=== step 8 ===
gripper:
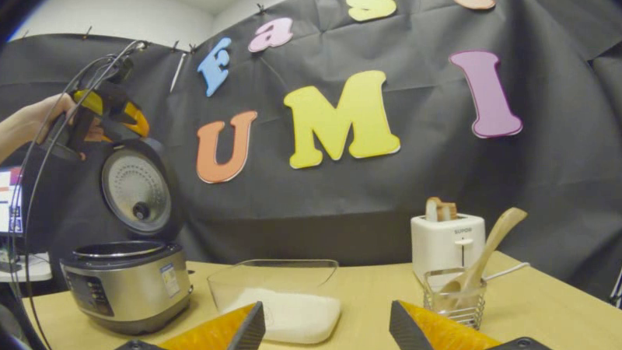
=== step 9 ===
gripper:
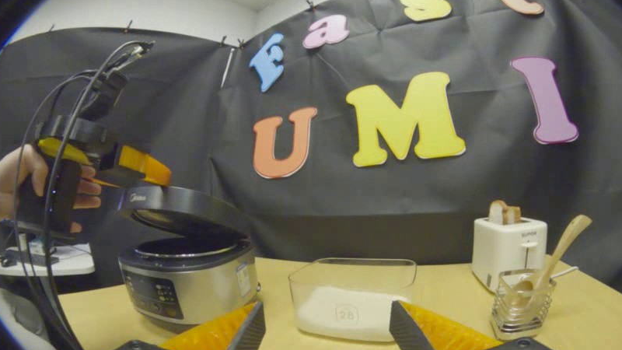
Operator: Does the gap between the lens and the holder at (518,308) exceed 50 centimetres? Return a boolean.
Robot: False
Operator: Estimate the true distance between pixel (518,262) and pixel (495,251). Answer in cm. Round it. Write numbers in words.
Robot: Six centimetres.
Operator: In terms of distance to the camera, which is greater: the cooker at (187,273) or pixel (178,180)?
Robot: Pixel (178,180).
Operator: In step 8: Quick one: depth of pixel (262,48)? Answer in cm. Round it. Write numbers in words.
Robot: One hundred two centimetres.
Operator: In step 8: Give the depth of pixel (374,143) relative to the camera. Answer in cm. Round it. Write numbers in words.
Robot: Seventy-six centimetres.
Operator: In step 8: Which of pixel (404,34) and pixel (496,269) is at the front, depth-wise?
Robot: Pixel (496,269).
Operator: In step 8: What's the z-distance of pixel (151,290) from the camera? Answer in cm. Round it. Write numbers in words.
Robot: Thirty-three centimetres.
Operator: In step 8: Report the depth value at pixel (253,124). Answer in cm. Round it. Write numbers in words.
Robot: Ninety-seven centimetres.
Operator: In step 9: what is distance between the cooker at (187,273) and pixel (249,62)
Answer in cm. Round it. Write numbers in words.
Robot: One hundred twenty-nine centimetres.
